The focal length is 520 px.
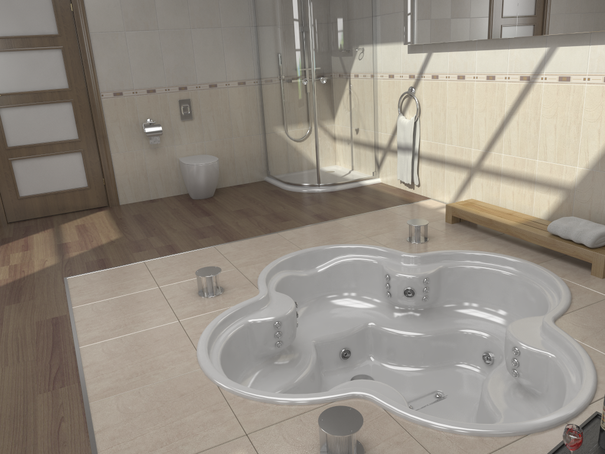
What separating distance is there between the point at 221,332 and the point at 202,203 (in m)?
2.47

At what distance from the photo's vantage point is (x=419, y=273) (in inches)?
127

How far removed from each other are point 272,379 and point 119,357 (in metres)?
0.84

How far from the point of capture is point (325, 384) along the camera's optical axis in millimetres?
3186

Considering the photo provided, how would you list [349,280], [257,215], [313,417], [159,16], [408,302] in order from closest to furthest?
[313,417]
[408,302]
[349,280]
[257,215]
[159,16]

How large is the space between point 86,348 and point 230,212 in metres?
2.23

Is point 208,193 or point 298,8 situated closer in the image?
point 298,8

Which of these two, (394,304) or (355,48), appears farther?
(355,48)

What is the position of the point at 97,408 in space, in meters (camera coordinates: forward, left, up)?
(2.08, 0.81, -0.72)

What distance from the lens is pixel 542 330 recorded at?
2.48m

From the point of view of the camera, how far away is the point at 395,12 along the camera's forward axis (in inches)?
180

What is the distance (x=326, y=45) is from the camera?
471 centimetres

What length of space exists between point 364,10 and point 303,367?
3.35 m

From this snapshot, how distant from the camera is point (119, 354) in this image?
246 cm

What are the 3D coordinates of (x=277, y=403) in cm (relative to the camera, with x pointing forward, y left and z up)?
(204, 10, -69)

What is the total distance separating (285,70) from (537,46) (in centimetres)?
226

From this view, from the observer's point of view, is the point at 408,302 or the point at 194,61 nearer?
the point at 408,302

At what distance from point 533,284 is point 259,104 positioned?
11.2 feet

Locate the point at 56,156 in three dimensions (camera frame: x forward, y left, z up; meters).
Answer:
(4.76, 2.24, 0.64)

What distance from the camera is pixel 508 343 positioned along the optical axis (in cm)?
251

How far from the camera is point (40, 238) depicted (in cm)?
424

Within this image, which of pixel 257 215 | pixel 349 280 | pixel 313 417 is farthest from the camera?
pixel 257 215

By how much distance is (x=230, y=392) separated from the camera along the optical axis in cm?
212
